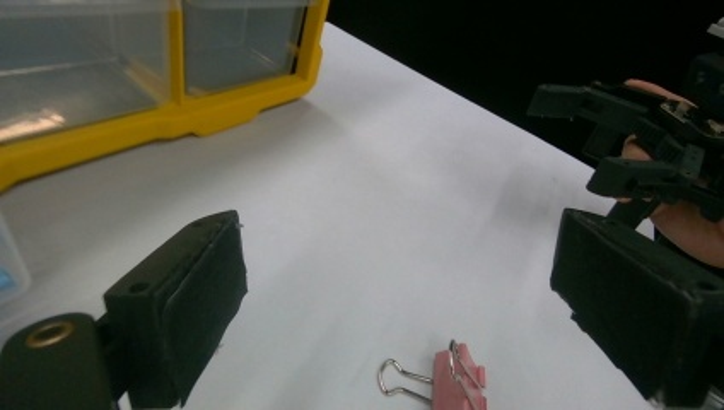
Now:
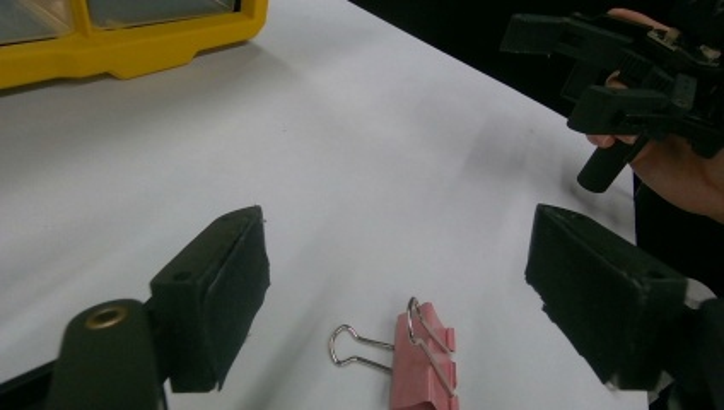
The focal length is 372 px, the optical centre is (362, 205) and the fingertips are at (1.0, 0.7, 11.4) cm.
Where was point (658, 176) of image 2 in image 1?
[676, 229]
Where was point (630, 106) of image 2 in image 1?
[642, 175]
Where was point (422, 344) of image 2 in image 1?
[460, 379]
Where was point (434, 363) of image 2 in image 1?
[469, 396]
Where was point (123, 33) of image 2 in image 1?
[206, 99]
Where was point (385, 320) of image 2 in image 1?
[424, 356]
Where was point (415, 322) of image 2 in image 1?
[454, 360]
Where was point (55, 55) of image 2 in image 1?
[156, 122]
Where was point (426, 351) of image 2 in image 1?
[462, 385]
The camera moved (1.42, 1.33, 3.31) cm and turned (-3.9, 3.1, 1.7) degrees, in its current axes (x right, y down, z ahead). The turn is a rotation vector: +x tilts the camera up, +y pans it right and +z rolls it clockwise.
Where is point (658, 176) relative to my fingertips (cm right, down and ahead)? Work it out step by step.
Match in image 1: (676, 229)
Lens distortion: small
Corrected for the turn = (676, 229) rotated by (3.9, -3.1, -1.7) degrees = (643, 195)
Shift in y = 195 - 176 = 19 px
Pixels from centre = 195 - 205 = -10 px
Depth = (focal length * move down - pixels from centre * move ahead) / shift = (372 * 1.33 - (-10) * 3.31) / 19 = (494.76 - (-33.1)) / 19 = 527.86 / 19 = 27.8 cm
Right of the camera: about 22.4 cm
Down from the camera: about -2.2 cm
From the fingertips = (right, down, depth) - fingertips = (22.4, -2.2, 27.8) - (1.0, 0.7, 11.4) = (21.4, -2.9, 16.4) cm
Is that point where the fingertips would close? no
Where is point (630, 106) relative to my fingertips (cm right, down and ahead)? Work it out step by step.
Match in image 1: (642, 175)
Lens distortion: small
Corrected for the turn = (642, 175) rotated by (3.9, -3.1, -1.7) degrees = (612, 143)
Shift in y = 143 - 106 = 37 px
Pixels from centre = 143 - 205 = -62 px
Depth = (focal length * move down - pixels from centre * move ahead) / shift = (372 * 1.33 - (-62) * 3.31) / 37 = (494.76 - (-205.22)) / 37 = 699.98 / 37 = 18.9 cm
Right of the camera: about 13.8 cm
Down from the camera: about -5.1 cm
From the fingertips = (right, down, depth) - fingertips = (13.8, -5.1, 18.9) - (1.0, 0.7, 11.4) = (12.8, -5.8, 7.5) cm
Is that point where the fingertips would close? no
